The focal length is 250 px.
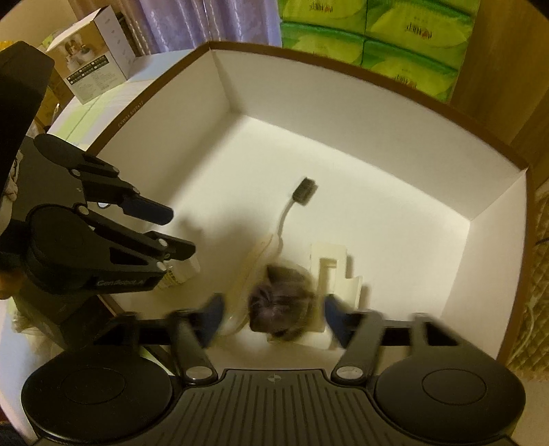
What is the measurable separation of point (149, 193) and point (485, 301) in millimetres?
344

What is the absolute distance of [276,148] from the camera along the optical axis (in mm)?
291

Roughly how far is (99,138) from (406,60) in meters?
0.366

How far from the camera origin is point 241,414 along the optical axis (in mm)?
44

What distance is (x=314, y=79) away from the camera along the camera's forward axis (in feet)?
0.673

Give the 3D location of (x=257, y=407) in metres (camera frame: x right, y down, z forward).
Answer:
(-0.003, 0.037, 0.047)

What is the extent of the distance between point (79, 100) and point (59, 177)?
0.517 m

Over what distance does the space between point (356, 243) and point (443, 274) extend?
0.100 metres

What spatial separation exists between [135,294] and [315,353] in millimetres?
196

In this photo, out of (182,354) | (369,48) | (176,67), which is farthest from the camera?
(369,48)

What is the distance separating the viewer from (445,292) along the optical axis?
21.0 centimetres

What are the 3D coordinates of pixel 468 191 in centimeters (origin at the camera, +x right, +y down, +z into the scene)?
(19.4, -4.6, 19.8)

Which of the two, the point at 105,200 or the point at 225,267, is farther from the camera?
the point at 225,267

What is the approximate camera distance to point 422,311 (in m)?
0.208

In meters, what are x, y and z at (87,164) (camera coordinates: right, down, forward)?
(-0.136, -0.054, 0.147)

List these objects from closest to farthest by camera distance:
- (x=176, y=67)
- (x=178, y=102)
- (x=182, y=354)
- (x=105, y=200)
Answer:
(x=182, y=354)
(x=105, y=200)
(x=176, y=67)
(x=178, y=102)

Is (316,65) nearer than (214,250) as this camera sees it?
Yes

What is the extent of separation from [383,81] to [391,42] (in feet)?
0.497

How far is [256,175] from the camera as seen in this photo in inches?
11.03

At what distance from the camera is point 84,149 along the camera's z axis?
1.162 ft

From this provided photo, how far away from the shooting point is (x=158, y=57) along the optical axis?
0.437 meters

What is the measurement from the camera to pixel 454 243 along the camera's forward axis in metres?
0.225

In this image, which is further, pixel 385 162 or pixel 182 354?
pixel 385 162
